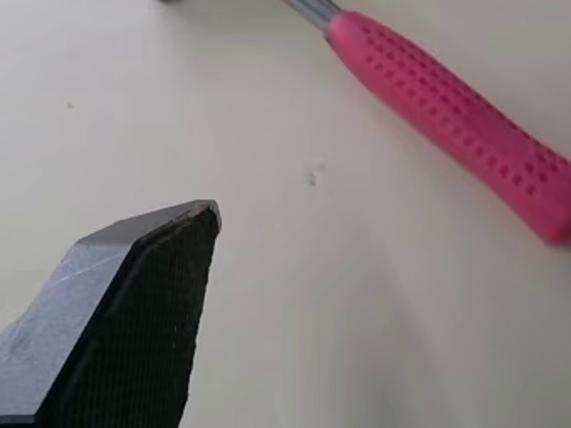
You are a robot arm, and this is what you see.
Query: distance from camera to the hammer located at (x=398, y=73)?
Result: It's 7.3 in away.
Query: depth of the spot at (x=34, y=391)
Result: I'd estimate 2.4 in.
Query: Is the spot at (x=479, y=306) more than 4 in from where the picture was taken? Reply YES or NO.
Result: YES
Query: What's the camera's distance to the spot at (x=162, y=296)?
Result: It's about 3.2 in away.
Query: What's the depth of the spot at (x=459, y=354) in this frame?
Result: 6.1 in, roughly.
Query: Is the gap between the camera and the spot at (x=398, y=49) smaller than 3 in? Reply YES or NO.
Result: NO
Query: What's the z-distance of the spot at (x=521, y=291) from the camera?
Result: 6.3 in, roughly.
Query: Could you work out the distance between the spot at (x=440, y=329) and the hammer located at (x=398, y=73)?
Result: Close to 2.9 in.
